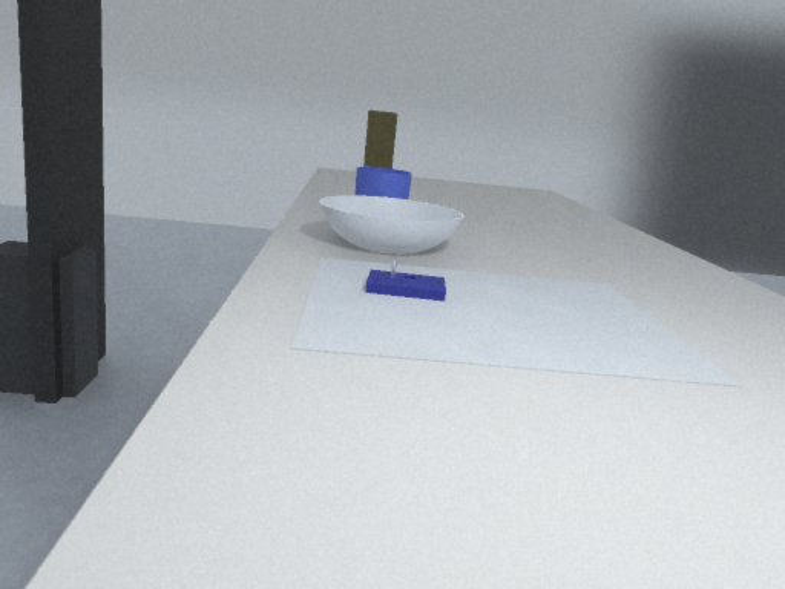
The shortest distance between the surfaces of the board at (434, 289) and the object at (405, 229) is 10.1 centimetres.
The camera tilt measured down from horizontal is 15°.
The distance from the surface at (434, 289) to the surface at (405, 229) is 15.9 centimetres.
